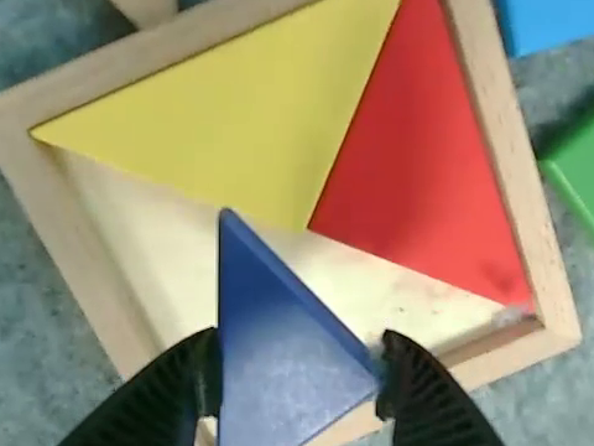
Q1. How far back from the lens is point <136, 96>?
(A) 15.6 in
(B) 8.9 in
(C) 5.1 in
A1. (C)

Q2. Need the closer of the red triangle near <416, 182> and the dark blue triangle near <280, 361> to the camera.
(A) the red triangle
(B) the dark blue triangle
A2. (B)

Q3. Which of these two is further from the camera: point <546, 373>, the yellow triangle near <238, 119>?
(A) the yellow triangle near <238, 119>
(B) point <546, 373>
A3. (B)

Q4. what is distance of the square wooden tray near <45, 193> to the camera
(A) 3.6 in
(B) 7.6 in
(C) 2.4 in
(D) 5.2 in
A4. (D)

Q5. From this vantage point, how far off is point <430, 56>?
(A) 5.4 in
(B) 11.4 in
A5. (A)

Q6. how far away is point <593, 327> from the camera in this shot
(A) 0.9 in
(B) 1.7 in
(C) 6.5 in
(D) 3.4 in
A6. (C)

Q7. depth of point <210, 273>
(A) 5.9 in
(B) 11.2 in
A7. (A)

